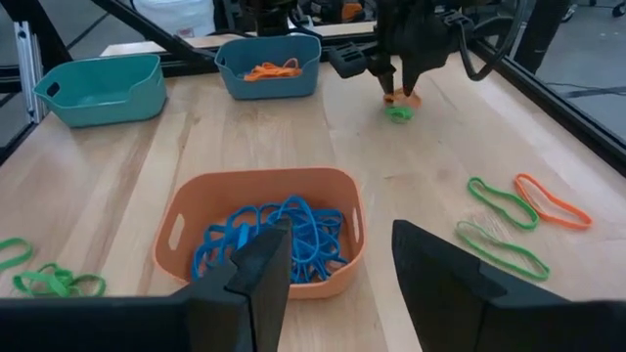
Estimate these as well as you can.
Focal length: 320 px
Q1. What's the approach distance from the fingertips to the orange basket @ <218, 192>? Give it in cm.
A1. The orange basket @ <218, 192>: 17.3 cm.

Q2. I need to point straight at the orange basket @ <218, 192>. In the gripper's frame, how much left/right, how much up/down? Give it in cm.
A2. Move 9.9 cm to the left and 6.0 cm down.

